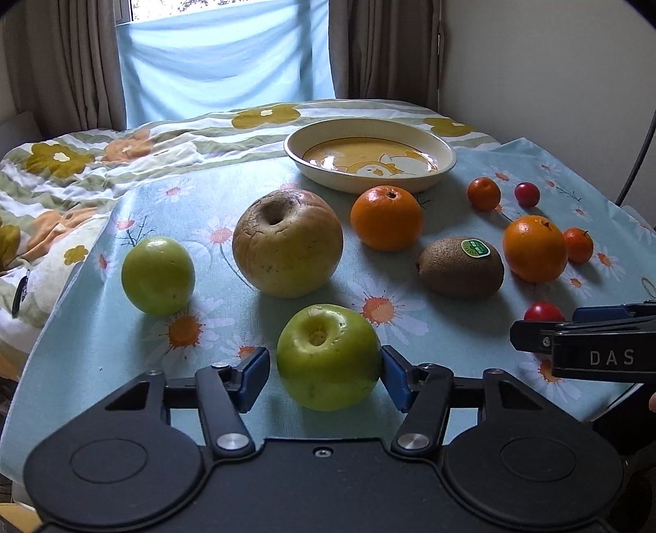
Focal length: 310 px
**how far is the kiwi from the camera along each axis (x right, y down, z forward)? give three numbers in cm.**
8.8, -0.6, 18.8

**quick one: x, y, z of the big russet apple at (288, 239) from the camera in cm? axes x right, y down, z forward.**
-2.0, -2.5, 16.9

